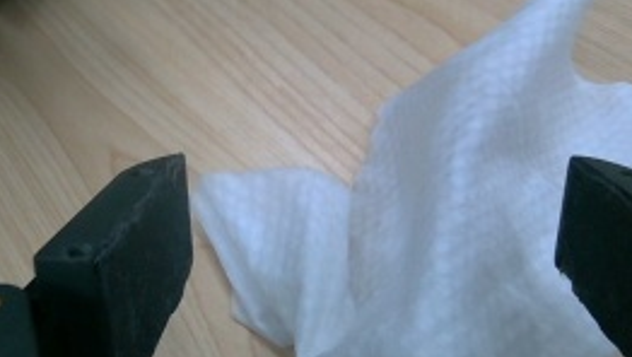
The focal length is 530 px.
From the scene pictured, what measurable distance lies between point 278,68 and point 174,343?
9.6 cm

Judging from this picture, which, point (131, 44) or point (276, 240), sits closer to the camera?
point (276, 240)

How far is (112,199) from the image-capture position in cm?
7.8

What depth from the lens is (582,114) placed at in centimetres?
15.4

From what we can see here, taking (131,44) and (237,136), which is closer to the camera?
(237,136)

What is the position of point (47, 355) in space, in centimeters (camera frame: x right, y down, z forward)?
(-3.2, 2.1, 6.3)

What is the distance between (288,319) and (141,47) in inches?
4.78

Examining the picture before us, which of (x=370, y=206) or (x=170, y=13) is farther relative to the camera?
(x=170, y=13)

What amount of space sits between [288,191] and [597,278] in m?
0.089

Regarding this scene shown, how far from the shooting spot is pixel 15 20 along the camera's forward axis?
217 mm

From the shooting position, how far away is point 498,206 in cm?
13.1

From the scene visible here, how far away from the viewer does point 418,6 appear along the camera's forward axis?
0.192 metres

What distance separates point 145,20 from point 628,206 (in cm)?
18.5

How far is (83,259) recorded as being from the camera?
6.3 centimetres

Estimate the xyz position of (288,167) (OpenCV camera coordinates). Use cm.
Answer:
(-0.8, -0.3, 16.1)

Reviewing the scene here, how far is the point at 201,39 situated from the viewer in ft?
0.645

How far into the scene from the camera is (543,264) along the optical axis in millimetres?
123
